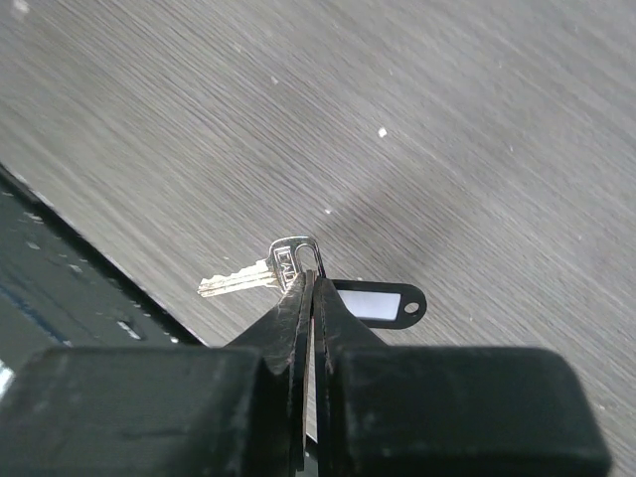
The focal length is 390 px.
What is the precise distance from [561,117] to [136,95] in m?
0.282

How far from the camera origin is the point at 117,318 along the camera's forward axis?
10.94 inches

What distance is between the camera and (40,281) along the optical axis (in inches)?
11.12

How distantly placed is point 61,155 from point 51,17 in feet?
0.322

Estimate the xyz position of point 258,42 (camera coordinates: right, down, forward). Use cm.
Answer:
(-4.1, -13.1, 25.9)

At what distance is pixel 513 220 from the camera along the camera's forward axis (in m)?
0.246

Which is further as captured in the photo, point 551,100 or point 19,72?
point 19,72

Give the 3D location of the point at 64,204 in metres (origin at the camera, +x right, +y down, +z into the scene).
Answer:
(-0.185, -0.025, 0.280)

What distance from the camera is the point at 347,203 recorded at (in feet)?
0.841

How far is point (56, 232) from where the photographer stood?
281 mm

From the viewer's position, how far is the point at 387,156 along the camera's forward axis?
9.94 inches

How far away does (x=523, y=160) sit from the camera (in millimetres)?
244

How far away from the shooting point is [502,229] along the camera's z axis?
24.6cm

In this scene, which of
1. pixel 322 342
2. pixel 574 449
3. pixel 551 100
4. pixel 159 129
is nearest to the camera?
pixel 574 449

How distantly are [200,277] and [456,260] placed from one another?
0.173 m

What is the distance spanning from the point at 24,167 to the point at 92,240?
7.6 centimetres

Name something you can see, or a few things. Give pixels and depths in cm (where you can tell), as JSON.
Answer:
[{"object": "silver key", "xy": [270, 271], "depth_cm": 15.1}, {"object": "white label", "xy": [378, 303]}]

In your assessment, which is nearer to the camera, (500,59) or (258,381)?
(258,381)
